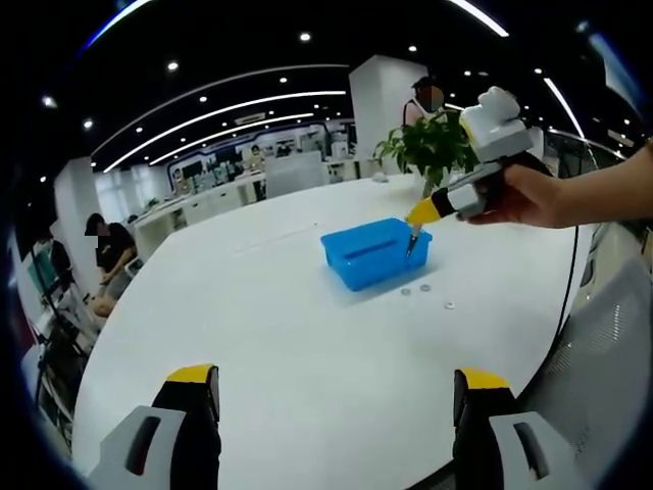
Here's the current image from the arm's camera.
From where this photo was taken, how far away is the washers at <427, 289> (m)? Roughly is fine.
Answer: 0.32
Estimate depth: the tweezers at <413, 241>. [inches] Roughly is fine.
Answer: 11
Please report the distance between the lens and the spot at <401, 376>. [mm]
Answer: 203
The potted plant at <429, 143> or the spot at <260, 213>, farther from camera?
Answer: spot at <260, 213>
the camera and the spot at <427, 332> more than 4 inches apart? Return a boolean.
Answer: true
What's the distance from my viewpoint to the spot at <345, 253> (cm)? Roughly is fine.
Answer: 42
